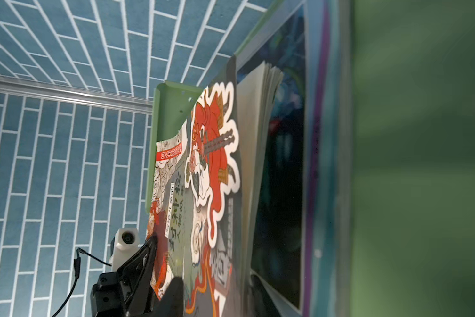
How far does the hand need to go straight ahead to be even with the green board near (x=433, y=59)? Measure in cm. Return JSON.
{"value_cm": 2.0}
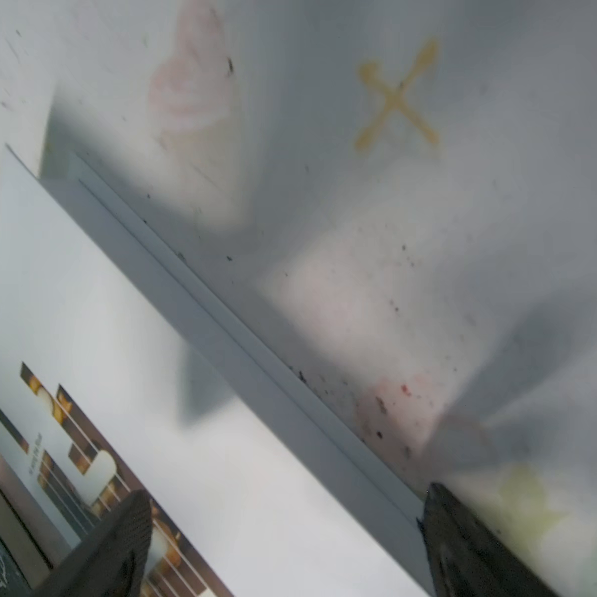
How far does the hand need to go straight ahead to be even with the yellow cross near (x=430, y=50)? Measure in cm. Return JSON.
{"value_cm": 3.4}
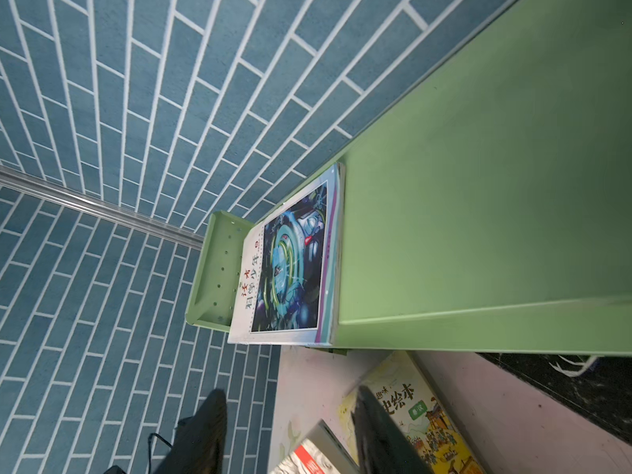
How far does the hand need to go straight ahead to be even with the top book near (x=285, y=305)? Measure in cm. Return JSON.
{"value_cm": 19.9}
